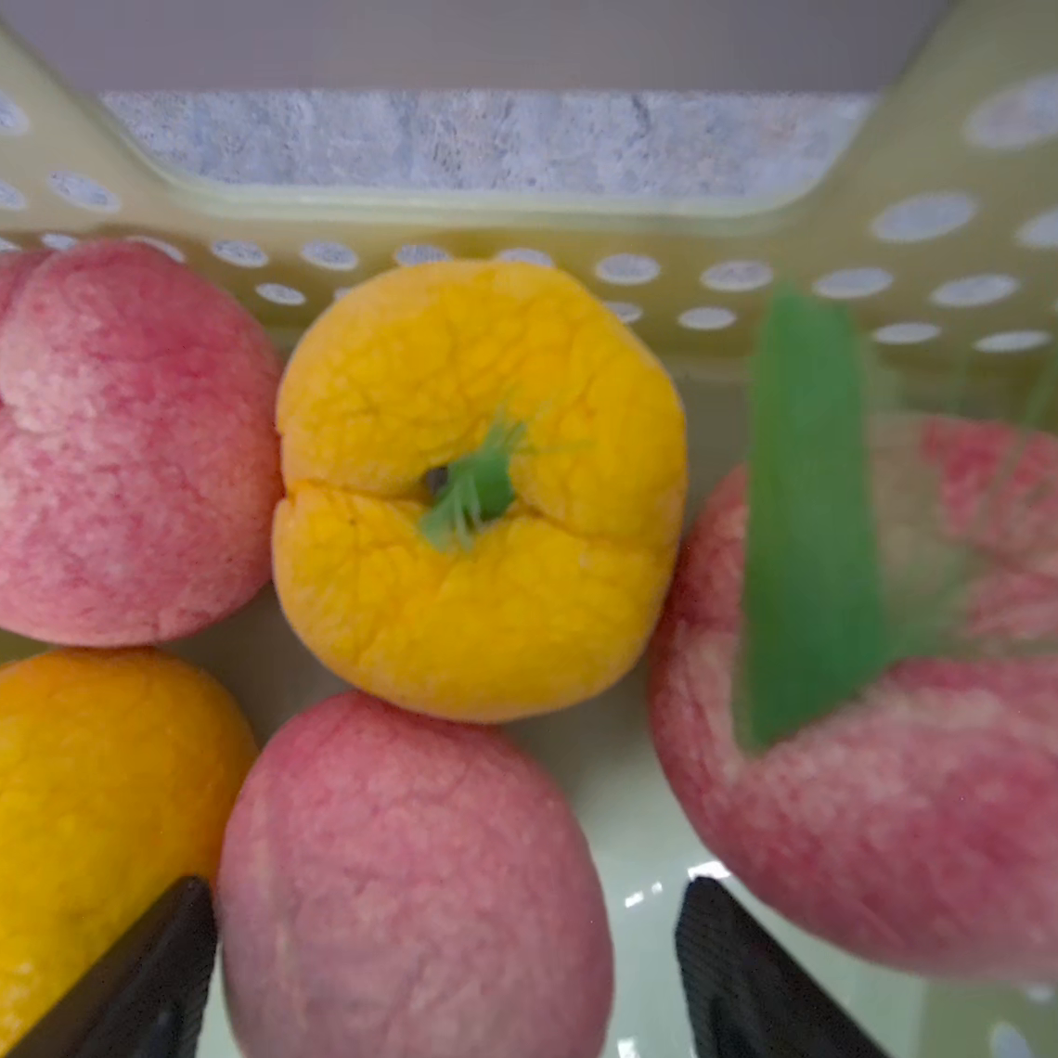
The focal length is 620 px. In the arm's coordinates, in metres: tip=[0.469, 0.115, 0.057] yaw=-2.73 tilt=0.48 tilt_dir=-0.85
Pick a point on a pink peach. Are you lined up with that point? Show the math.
Pink peach: at (410, 896)
Spot straight below the gripper: (455, 913)
Error right in the picture ~ -0.002 m
Error up in the picture ~ 0.013 m
Picture right, in the arm's axes = (cos(yaw), sin(yaw)) = (cos(-2.73), sin(-2.73)) = (-0.916, -0.400)
Picture up, in the arm's axes = (-sin(yaw), cos(yaw)) = (0.400, -0.916)
Move = error right * picture right + error up * picture up = -0.002 * (-0.916, -0.400) + 0.013 * (0.400, -0.916) = (0.007, -0.011) m
Goal = tip + move = (0.469, 0.115) + (0.007, -0.011) = (0.476, 0.104) m
Length of the move = sqrt(0.007**2 + (-0.011)**2) = 0.013 m
Lined up (within 0.02 m)? 0.013 < 0.02, so yes
